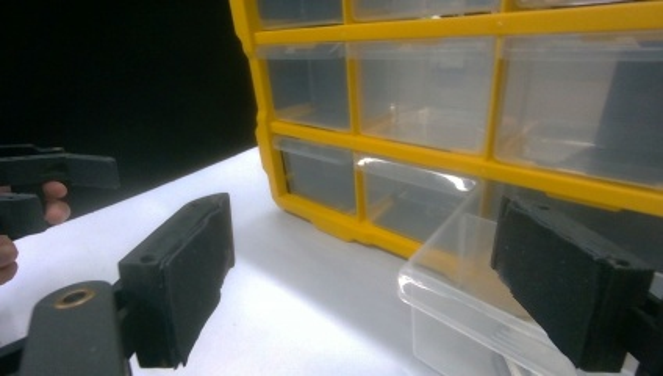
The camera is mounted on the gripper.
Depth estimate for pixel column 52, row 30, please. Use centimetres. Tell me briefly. It's roughly 42.5 centimetres from the lens.
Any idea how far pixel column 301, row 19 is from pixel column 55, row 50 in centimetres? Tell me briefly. Straight line: 34.3 centimetres.
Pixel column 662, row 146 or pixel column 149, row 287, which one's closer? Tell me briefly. Pixel column 149, row 287, I think.
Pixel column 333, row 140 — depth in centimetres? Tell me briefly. About 33.3 centimetres.
